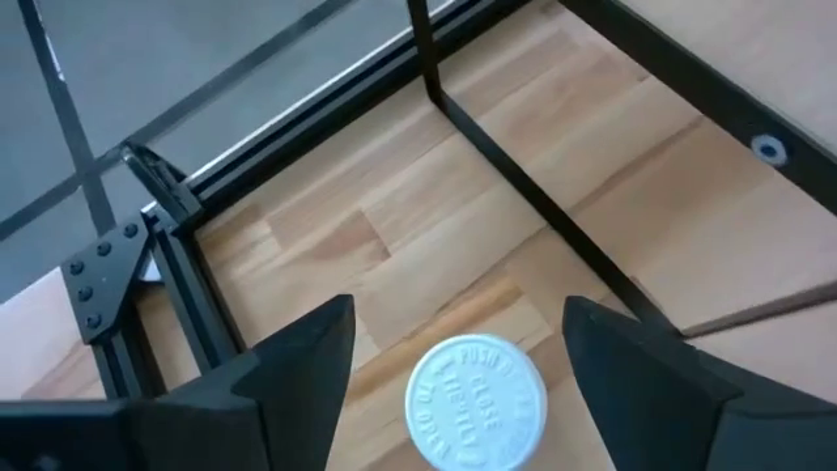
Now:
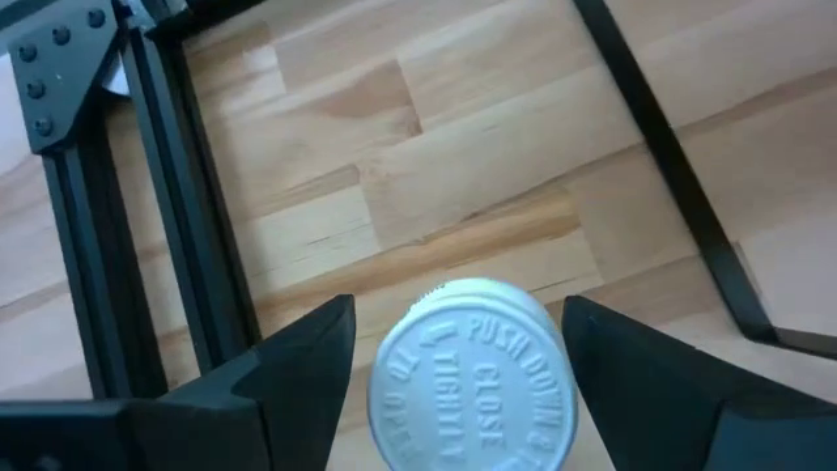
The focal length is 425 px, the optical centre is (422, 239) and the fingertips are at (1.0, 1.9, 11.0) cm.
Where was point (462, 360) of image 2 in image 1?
[461, 377]
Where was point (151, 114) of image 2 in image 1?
[180, 290]
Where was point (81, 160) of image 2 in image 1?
[125, 340]
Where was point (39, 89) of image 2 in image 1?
[88, 293]
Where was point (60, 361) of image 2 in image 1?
out of view
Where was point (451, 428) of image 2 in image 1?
[465, 425]
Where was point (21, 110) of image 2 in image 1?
[73, 313]
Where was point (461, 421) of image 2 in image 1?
[470, 418]
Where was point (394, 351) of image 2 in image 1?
[418, 384]
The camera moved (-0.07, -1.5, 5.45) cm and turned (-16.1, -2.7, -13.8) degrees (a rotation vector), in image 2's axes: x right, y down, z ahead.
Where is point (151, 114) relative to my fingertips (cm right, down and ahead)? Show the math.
Match in image 1: (180, 290)
Lens distortion: small
Without the rotation = (180, 290) rotated by (16.1, 2.7, 13.8) degrees = (209, 114)
Parallax in x = 209 - 151 = 58 px
Pixels from centre = 209 - 422 = -213 px
Depth = (focal length × move right - pixels from centre × move ahead) / parallax = (425 × (-0.07) - (-213) × 5.45) / 58 = (-29.75 - (-1160.85)) / 58 = 1131.1 / 58 = 19.5 cm
Right of the camera ≈ -12.6 cm
Down from the camera ≈ -5.8 cm
From the fingertips = (right, down, depth) - fingertips = (-12.6, -5.8, 19.5) - (1.0, 1.9, 11.0) = (-13.6, -7.7, 8.5) cm
Between the fingers? no
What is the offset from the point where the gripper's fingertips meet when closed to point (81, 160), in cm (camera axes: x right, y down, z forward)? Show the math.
Match in image 1: (125, 340)
Lens distortion: small
Without the rotation = (125, 340) rotated by (16.1, 2.7, 13.8) degrees = (154, 150)
Parallax in x = 154 - 81 = 73 px
Pixels from centre = 154 - 422 = -268 px
Depth = (focal length × move right - pixels from centre × move ahead) / parallax = (425 × (-0.07) - (-268) × 5.45) / 73 = (-29.75 - (-1460.6)) / 73 = 1430.85 / 73 = 19.6 cm
Right of the camera ≈ -15.9 cm
Down from the camera ≈ -3.7 cm
From the fingertips = (right, down, depth) - fingertips = (-15.9, -3.7, 19.6) - (1.0, 1.9, 11.0) = (-16.9, -5.6, 8.6) cm
Between the fingers? no
